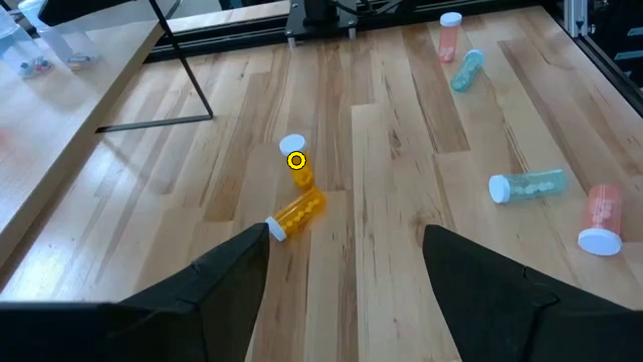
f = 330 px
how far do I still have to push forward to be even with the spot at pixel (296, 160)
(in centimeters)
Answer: 23.2
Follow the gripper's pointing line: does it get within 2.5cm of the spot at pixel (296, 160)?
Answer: no
